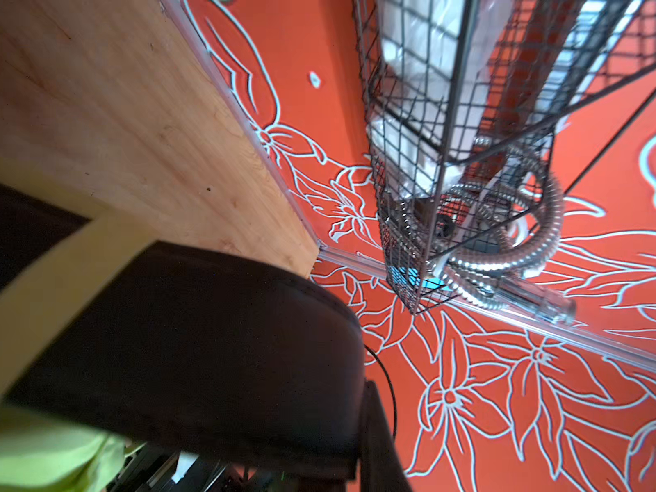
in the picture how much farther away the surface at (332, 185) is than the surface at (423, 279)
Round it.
30 cm
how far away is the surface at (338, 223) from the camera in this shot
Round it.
69 cm
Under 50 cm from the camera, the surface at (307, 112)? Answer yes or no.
yes
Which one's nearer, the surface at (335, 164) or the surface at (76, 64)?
the surface at (76, 64)
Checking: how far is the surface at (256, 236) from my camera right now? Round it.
54 cm
